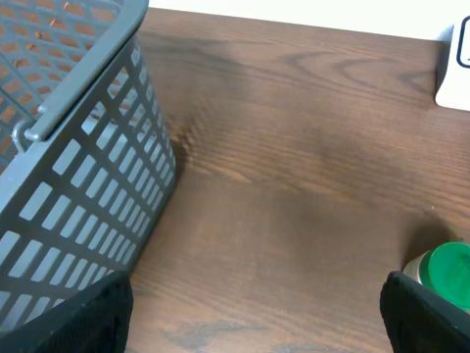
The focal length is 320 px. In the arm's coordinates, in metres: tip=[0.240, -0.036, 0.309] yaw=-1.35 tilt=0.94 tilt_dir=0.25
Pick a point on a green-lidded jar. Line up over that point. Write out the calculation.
Green-lidded jar: pixel (452, 269)
Where the gripper would land: (263, 328)
Gap right in the picture ~ 0.193 m
Gap up in the picture ~ 0.052 m
Picture right, in the arm's axes = (cos(yaw), sin(yaw)) = (cos(-1.35), sin(-1.35)) = (0.219, -0.976)
Picture up, in the arm's axes = (-sin(yaw), cos(yaw)) = (0.976, 0.219)
Move = gap right * picture right + gap up * picture up = 0.193 * (0.219, -0.976) + 0.052 * (0.976, 0.219) = (0.093, -0.177) m
New position = tip + move = (0.240, -0.036) + (0.093, -0.177) = (0.333, -0.213) m
Length of the move = sqrt(0.093**2 + (-0.177)**2) = 0.200 m
Lined up to begin with (within 0.02 m)? 0.200 >= 0.02, so no
